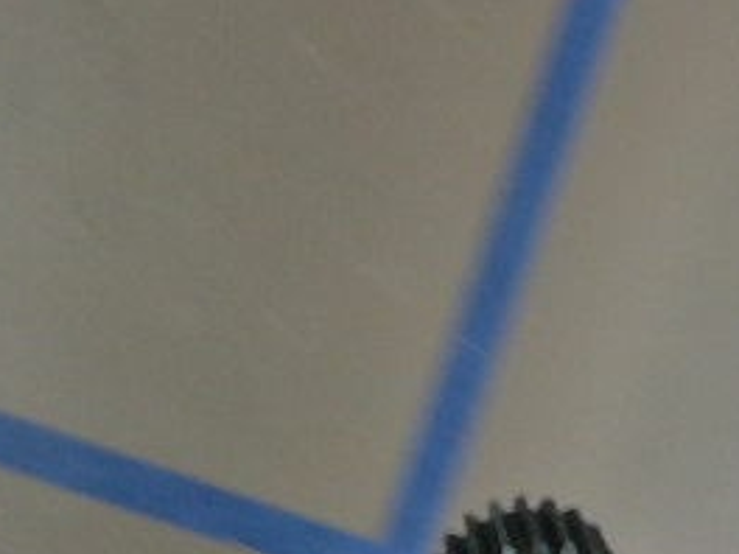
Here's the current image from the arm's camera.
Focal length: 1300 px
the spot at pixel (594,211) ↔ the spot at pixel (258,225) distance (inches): 2.5
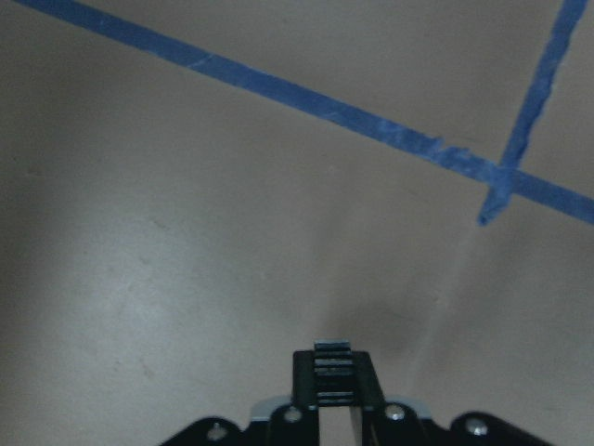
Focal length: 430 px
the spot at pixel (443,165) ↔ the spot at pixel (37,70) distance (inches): 7.2
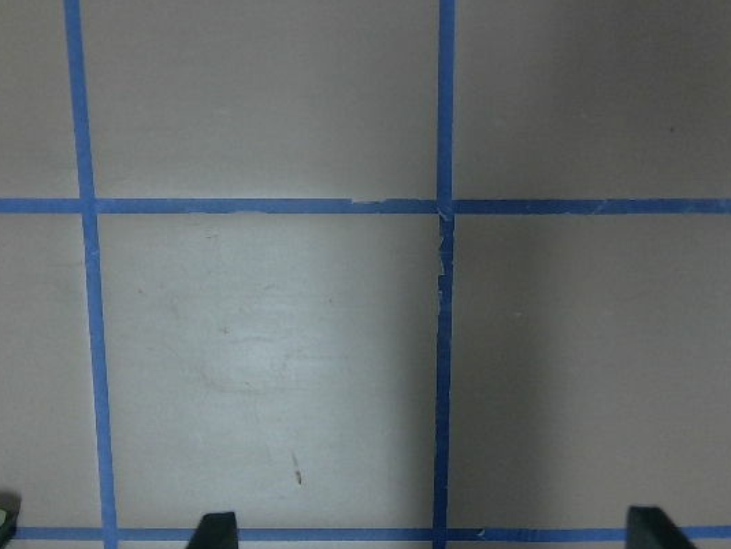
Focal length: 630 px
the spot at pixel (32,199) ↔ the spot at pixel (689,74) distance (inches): 17.4
